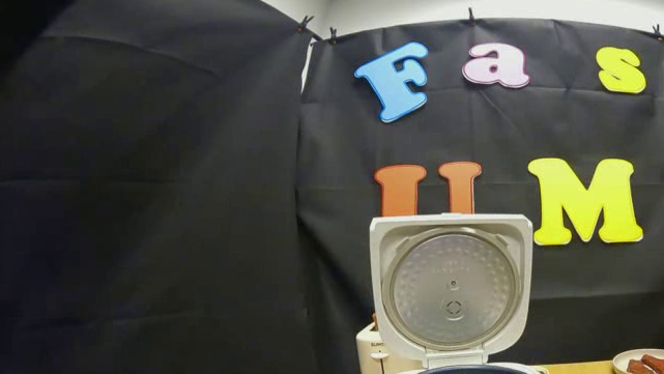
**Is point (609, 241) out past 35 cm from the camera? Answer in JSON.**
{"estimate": true}

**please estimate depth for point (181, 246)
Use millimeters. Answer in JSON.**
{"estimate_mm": 759}

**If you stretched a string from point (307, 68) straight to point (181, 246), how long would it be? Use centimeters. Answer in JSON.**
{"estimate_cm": 85}

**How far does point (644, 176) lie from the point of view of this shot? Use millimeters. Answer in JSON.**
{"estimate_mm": 667}

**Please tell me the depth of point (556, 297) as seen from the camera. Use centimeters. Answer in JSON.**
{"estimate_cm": 69}

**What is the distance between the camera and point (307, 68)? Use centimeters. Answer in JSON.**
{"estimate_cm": 124}

